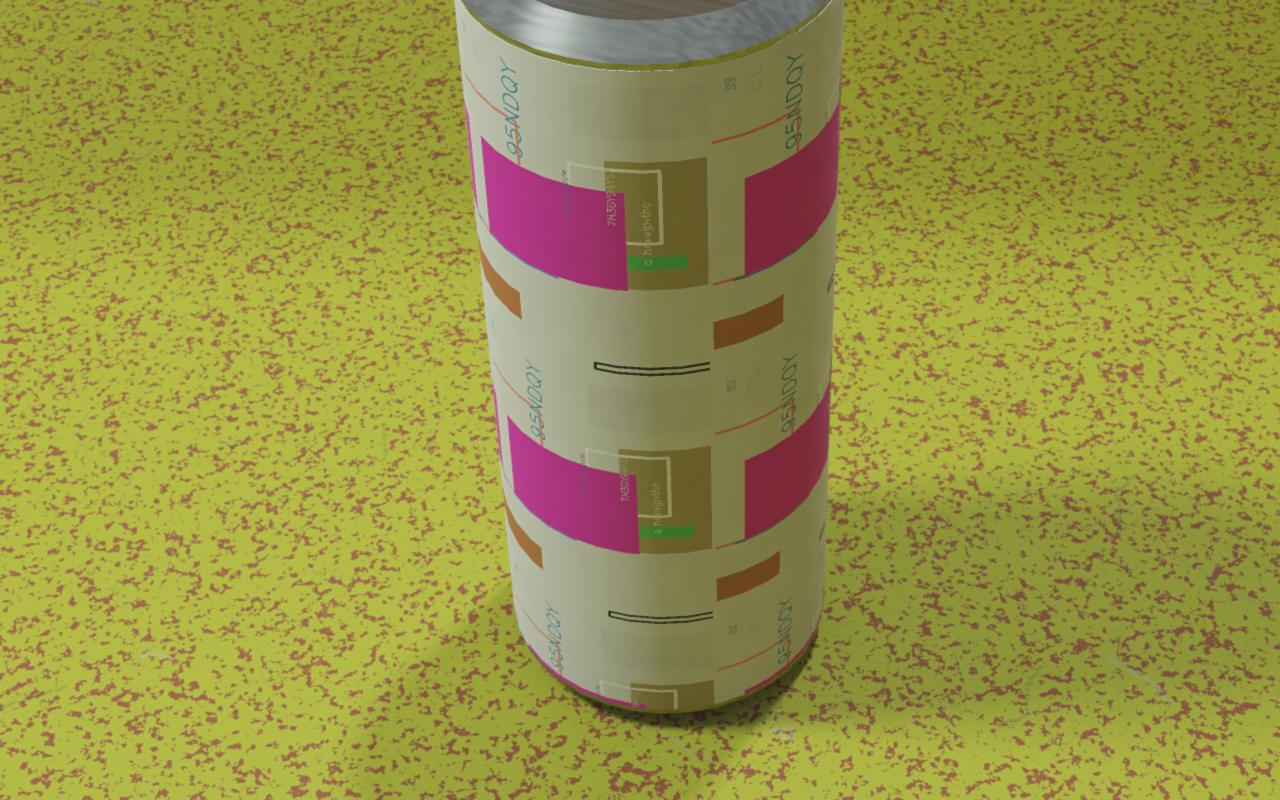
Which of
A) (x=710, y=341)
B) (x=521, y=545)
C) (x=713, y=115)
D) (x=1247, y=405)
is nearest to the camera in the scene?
(x=713, y=115)

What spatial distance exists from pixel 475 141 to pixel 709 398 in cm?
5.0

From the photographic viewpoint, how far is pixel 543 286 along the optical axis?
0.320m

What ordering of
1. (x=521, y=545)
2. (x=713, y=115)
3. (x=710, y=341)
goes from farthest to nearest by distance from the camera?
(x=521, y=545)
(x=710, y=341)
(x=713, y=115)

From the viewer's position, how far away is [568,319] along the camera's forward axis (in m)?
0.321

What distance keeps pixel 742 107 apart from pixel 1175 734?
14.0 centimetres

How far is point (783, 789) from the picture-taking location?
1.202ft

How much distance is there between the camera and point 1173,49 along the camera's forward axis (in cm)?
51.9

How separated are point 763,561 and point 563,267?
2.63 inches

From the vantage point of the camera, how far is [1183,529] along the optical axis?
40.7cm

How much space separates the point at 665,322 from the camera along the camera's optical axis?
318 mm

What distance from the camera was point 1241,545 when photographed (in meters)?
0.403

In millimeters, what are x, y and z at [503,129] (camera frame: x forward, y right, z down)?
(307, -18, -36)

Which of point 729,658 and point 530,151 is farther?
point 729,658

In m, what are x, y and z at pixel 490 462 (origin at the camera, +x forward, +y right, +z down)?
(0.425, -0.028, 0.012)

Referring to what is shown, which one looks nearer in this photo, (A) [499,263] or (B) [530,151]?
(B) [530,151]

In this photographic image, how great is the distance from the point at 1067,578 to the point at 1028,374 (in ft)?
0.176

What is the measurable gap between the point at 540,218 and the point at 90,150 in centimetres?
22.1

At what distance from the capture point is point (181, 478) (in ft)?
1.392

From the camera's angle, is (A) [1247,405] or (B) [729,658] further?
(A) [1247,405]

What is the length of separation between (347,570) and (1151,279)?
172mm

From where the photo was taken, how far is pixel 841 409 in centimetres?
43.3

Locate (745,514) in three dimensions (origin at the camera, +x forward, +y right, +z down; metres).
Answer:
(0.347, 0.016, 0.017)
